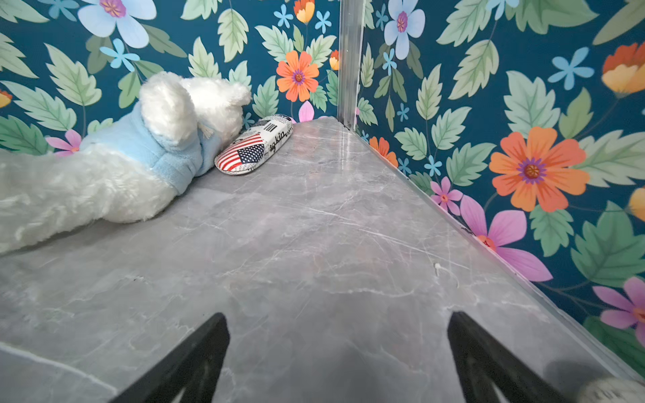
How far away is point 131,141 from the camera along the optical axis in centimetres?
21.4

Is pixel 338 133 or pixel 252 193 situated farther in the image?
pixel 338 133

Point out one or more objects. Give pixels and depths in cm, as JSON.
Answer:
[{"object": "flag-print case", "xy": [255, 146], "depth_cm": 33.9}, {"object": "white plush bear", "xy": [105, 174], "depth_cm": 21.1}]

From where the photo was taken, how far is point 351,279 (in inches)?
8.61

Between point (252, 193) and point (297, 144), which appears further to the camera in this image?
point (297, 144)

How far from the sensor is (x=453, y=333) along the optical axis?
0.088 m

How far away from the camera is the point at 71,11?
28.0 centimetres

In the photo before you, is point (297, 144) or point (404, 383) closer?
point (404, 383)

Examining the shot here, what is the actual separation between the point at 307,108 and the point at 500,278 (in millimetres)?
427

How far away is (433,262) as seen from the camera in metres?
0.241

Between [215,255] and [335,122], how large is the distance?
1.149 ft

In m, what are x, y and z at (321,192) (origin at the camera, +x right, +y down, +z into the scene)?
(-0.013, -0.005, 0.312)

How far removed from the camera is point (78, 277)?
21.1 centimetres

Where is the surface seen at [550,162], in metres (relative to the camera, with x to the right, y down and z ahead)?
(0.208, -0.030, 0.214)

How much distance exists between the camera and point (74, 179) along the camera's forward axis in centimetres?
19.9

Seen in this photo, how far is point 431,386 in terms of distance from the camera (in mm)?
162

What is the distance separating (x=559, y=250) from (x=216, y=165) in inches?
16.30

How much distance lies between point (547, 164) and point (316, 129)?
352mm
